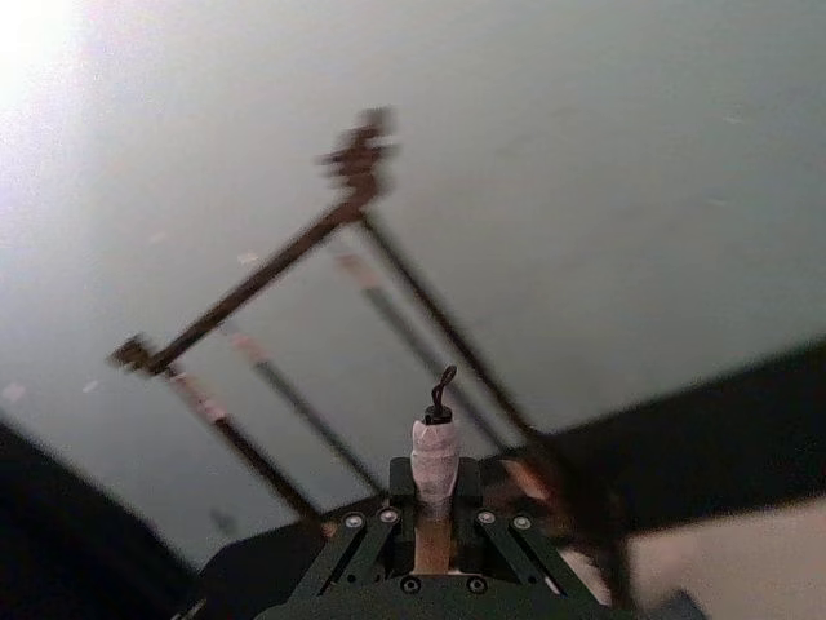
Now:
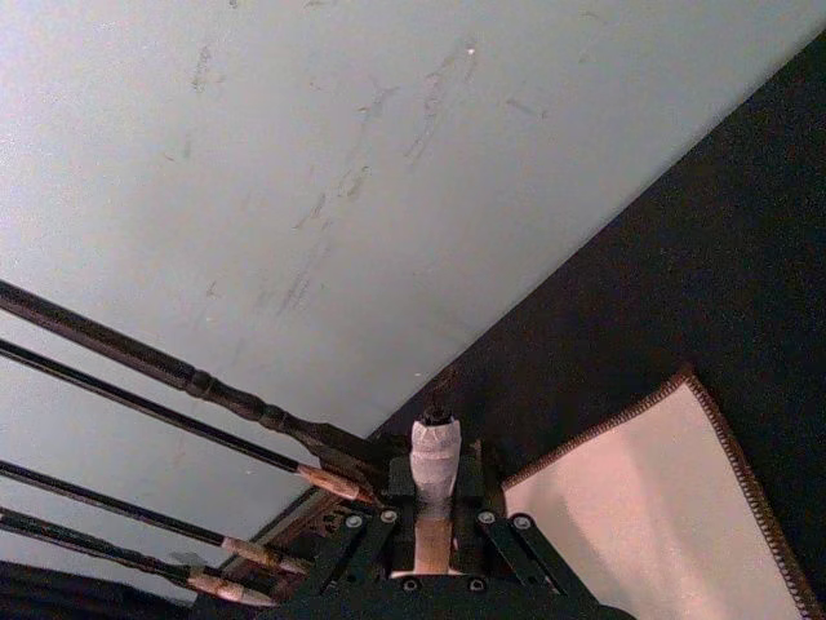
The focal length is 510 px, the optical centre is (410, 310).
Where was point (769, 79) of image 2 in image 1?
out of view
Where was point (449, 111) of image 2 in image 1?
[681, 237]
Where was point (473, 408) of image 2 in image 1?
[598, 470]
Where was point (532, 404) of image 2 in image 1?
[668, 482]
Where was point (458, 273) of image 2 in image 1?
[620, 357]
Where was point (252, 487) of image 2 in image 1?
[328, 474]
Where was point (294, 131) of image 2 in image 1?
[557, 209]
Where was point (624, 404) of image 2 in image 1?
[769, 504]
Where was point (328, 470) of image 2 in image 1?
[531, 470]
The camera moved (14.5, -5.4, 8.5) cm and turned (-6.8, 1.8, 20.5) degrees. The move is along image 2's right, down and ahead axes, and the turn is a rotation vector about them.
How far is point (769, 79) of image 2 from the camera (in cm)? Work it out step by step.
Match in image 1: out of view, so can't triangulate
Estimated depth: about 29.8 cm
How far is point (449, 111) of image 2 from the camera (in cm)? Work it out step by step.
Match in image 1: (681, 237)
Lens distortion: small
With the camera's turn undone = (681, 237) rotated by (6.8, -1.8, -20.5) degrees = (616, 86)
Disparity in x = 616 - 449 = 167 px
Pixels from centre = 616 - 410 = 206 px
Depth = (focal length * move right - pixels from centre * move ahead) / disparity = (510 * 14.5 - 206 * 8.5) / 167 = (7395 - 1751) / 167 = 5644 / 167 = 33.8 cm
